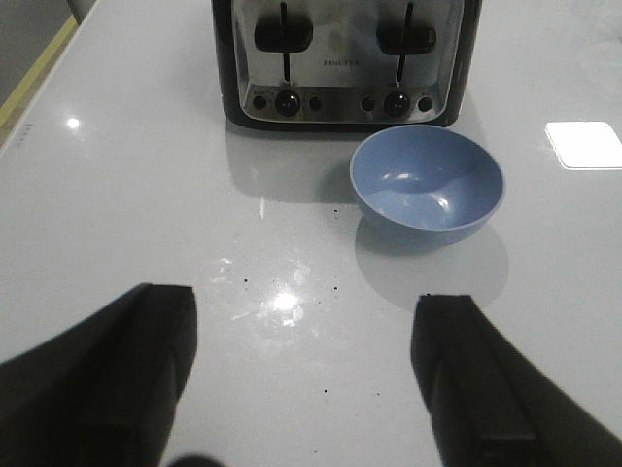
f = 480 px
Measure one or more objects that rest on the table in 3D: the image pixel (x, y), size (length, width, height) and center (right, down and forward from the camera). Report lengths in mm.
- blue bowl: [422, 186], [132, 129, 59], [103, -35, 439] mm

